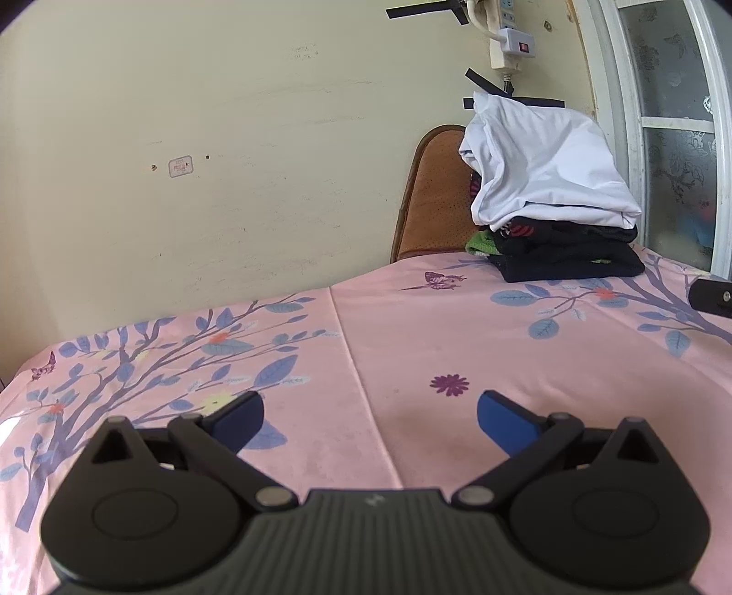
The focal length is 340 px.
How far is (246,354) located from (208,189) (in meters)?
0.24

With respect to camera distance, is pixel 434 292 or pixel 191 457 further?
pixel 434 292

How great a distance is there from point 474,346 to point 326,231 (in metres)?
0.28

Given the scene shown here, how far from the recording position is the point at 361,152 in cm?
43.9

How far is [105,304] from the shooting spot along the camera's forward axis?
0.40 meters

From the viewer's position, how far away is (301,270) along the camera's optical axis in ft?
1.56

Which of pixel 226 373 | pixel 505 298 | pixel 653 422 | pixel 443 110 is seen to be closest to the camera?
pixel 653 422

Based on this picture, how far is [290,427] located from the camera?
21.3cm

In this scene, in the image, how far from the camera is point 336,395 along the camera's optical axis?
24.1 cm

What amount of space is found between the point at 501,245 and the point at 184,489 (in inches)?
15.70

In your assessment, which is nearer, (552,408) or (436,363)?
(552,408)

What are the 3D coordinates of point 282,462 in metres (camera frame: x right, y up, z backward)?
(-0.055, -0.089, -0.183)

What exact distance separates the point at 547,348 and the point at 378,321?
16.8 centimetres

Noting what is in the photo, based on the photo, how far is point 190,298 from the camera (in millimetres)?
439

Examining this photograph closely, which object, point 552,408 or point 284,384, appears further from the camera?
point 284,384

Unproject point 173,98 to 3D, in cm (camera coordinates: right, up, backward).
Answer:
(-27.4, 29.0, -33.1)

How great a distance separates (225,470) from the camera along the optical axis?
67 millimetres

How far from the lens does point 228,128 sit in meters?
0.37

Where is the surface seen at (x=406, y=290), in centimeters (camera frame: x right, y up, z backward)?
(3.8, 2.6, -40.4)

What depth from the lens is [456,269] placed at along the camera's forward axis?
1.444 feet

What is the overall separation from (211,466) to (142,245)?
453 mm

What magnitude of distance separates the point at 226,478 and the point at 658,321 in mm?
360

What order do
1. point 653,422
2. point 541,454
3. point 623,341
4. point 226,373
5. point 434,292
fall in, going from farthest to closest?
point 434,292 → point 226,373 → point 623,341 → point 653,422 → point 541,454
